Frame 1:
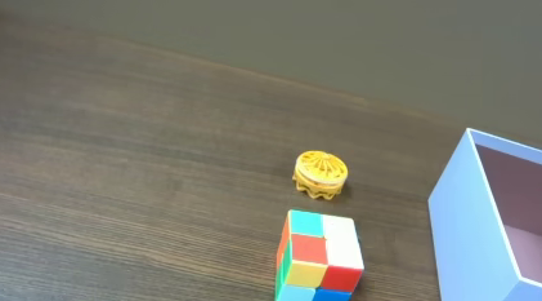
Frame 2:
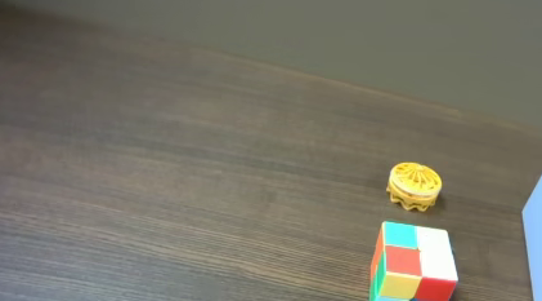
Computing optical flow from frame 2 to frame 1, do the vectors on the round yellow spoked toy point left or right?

left

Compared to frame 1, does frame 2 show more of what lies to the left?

yes

